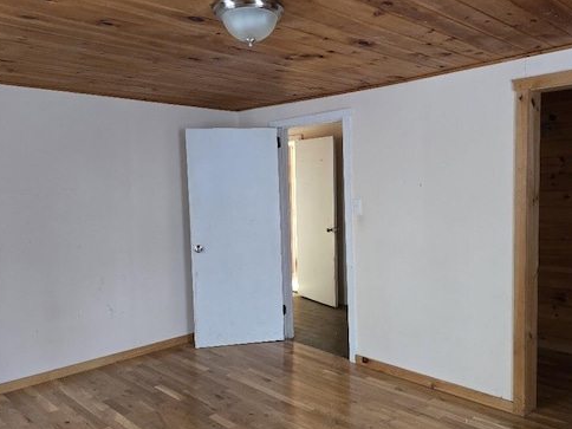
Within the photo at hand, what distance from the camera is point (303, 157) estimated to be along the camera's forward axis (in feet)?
19.4

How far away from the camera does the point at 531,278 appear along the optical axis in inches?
115

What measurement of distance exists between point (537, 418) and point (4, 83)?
161 inches

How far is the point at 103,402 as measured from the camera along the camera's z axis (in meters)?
3.35

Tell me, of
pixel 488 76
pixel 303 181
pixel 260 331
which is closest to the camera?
pixel 488 76

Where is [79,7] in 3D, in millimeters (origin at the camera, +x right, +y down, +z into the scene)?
(-806, -809, 1993)

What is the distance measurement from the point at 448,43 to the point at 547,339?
9.51ft

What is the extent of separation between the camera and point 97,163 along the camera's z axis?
4.03m

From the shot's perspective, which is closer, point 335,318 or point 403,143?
point 403,143

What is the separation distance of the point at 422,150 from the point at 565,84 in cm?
95

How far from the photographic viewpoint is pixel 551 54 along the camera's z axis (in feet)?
8.99

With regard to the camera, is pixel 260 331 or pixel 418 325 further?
pixel 260 331

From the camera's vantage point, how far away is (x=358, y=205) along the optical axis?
3.80 metres

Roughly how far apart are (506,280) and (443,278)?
423 mm

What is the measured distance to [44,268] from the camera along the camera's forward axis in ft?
12.3

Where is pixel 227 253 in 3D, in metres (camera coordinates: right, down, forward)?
(-0.52, 0.35, 4.46)

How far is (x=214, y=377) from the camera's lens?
12.2ft

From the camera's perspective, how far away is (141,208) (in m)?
4.30

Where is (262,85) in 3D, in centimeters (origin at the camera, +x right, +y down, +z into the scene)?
(-16, -92, 359)

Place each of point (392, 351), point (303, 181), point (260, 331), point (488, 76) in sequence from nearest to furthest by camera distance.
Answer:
1. point (488, 76)
2. point (392, 351)
3. point (260, 331)
4. point (303, 181)

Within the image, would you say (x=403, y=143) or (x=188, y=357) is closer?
(x=403, y=143)

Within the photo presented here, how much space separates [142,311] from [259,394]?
57.8 inches

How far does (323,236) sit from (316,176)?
0.71 metres
